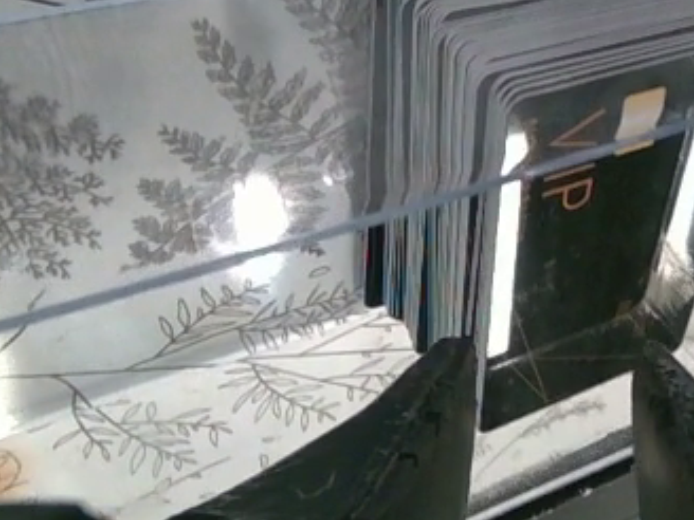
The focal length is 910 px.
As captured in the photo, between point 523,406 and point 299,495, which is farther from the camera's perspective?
point 523,406

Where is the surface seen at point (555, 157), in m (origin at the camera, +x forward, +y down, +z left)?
(0.140, -0.016, -0.033)

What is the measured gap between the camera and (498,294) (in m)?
0.165

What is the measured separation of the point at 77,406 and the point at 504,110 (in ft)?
0.397

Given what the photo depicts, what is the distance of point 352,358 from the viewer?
236 mm

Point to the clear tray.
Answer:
(83, 149)

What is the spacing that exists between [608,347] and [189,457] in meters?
0.108

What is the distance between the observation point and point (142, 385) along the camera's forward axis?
0.703ft

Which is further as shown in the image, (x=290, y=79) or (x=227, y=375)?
(x=227, y=375)

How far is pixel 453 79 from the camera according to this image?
14.6 cm

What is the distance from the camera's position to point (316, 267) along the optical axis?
20.8 centimetres

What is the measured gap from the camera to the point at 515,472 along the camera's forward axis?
31.4cm

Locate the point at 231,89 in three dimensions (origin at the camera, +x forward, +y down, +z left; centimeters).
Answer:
(17.0, -3.0, 1.9)

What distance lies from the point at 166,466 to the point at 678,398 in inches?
6.19

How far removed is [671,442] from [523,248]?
6.8cm

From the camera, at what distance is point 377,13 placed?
16.9 centimetres

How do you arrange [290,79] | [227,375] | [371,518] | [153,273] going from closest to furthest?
[371,518] < [290,79] < [153,273] < [227,375]

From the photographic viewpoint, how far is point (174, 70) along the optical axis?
16.3 centimetres
